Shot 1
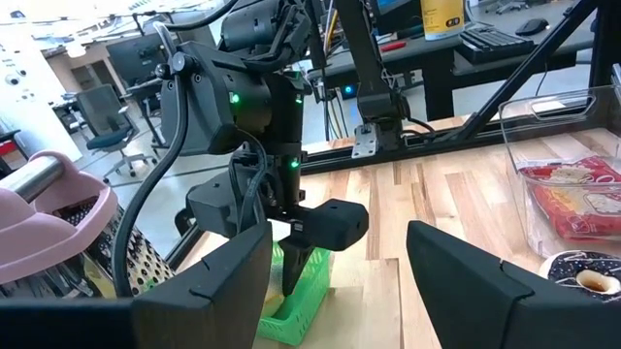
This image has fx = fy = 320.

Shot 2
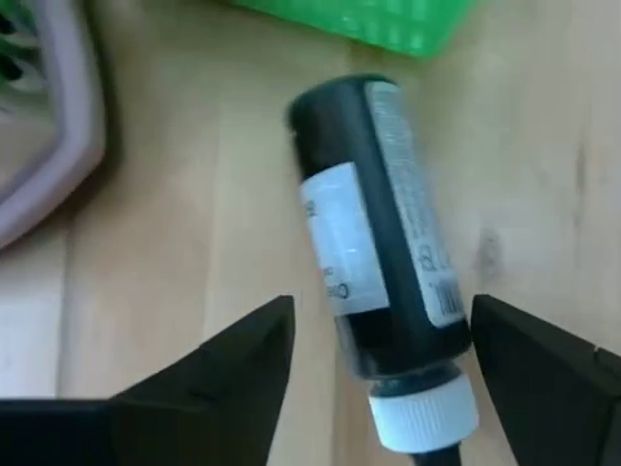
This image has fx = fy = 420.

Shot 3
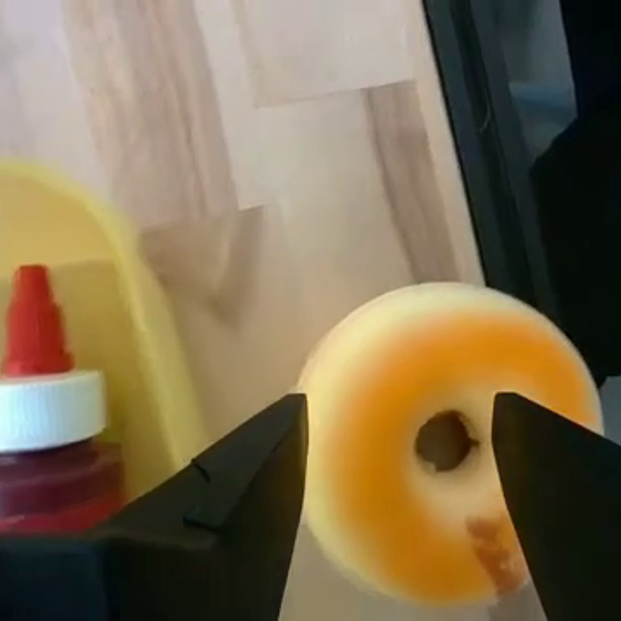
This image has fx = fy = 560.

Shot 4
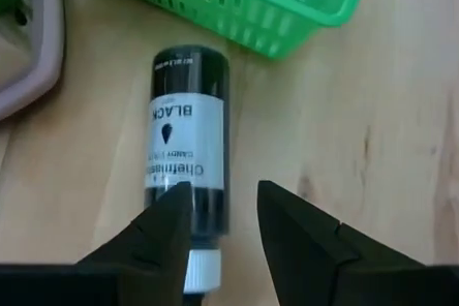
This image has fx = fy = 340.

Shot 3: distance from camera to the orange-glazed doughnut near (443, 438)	13.7 cm
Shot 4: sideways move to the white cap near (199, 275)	left: 0.9 cm
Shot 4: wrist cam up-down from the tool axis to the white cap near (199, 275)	down: 3.3 cm
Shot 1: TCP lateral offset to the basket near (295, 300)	left: 3.0 cm
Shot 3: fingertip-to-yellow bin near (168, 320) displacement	left: 6.0 cm, then up: 0.3 cm, then forward: 4.4 cm
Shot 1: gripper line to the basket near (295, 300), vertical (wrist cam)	down: 18.8 cm
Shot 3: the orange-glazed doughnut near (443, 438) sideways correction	right: 1.2 cm
